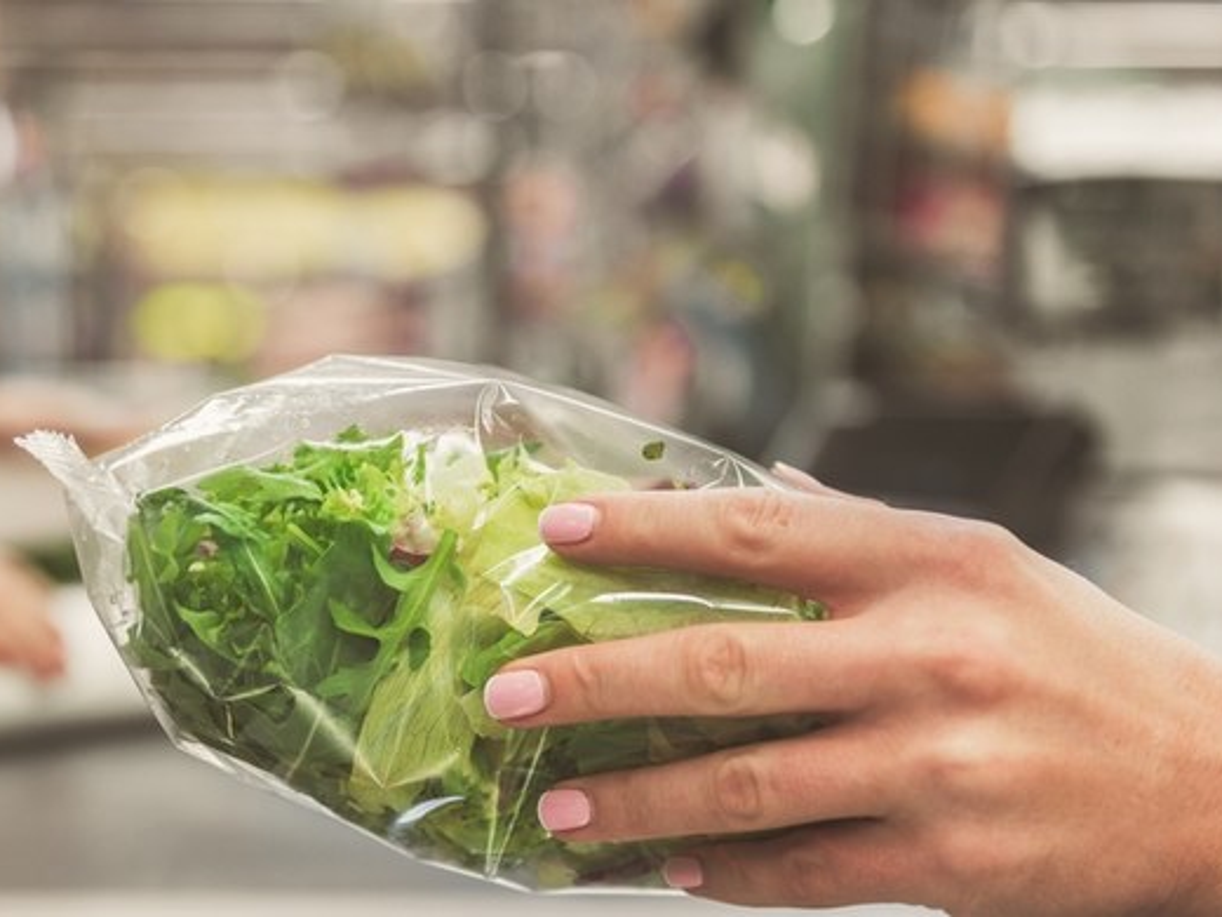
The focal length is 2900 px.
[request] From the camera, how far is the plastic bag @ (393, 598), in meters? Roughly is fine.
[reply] 0.64
